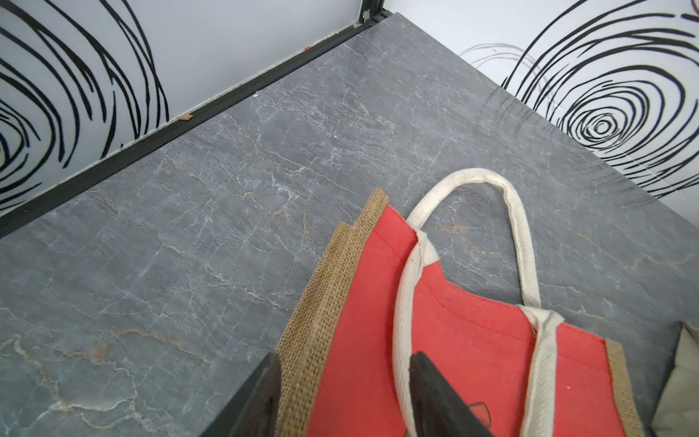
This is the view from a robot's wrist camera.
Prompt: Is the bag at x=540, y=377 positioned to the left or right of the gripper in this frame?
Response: Pretty sure it's right.

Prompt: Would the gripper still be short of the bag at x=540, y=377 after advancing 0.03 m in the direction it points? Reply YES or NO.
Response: YES

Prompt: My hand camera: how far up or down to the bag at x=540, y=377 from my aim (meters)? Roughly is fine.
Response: You need 0.11 m down.

